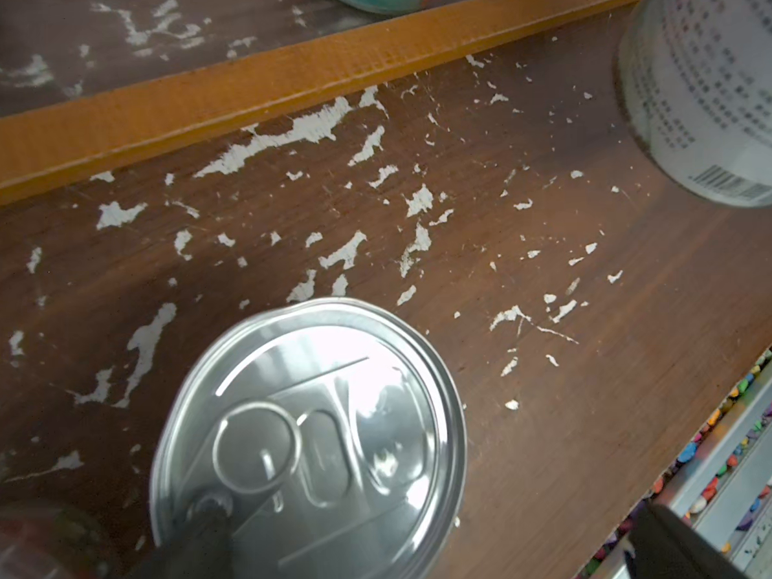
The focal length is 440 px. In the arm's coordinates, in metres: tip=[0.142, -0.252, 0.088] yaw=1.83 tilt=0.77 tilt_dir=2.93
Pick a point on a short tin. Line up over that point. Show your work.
Short tin: pixel (310, 469)
Going straight down, the gripper lands at: (400, 508)
Gap right in the picture ~ -0.022 m
Gap up in the picture ~ 0.010 m
Picture right, in the arm's axes = (cos(yaw), sin(yaw)) = (cos(1.83), sin(1.83)) = (-0.256, 0.967)
Picture up, in the arm's axes = (-sin(yaw), cos(yaw)) = (-0.967, -0.256)
Move = gap right * picture right + gap up * picture up = -0.022 * (-0.256, 0.967) + 0.010 * (-0.967, -0.256) = (-0.004, -0.024) m
Goal = tip + move = (0.142, -0.252) + (-0.004, -0.024) = (0.138, -0.276) m
Distance to move = sqrt((-0.004)**2 + (-0.024)**2) = 0.024 m
Lined up before moving (within 0.02 m)? 0.024 >= 0.02, so no
